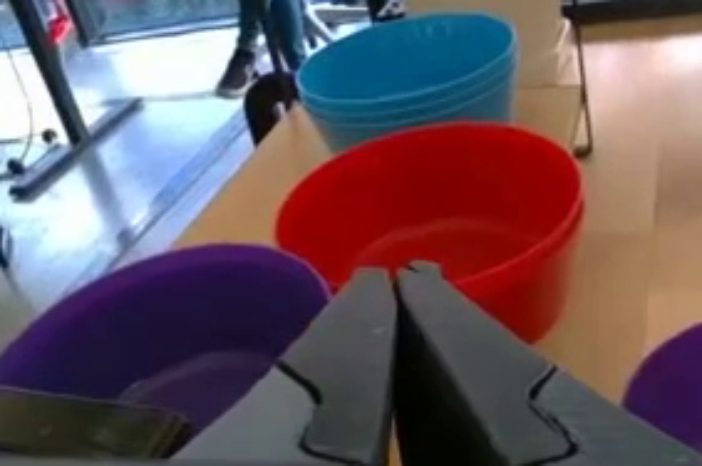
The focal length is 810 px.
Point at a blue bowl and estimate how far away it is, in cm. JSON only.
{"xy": [417, 60], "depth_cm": 47.5}
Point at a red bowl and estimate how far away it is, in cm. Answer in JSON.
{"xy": [455, 197], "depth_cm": 37.7}
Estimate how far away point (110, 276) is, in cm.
30.1
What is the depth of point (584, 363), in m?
0.357
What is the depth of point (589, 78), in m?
0.615
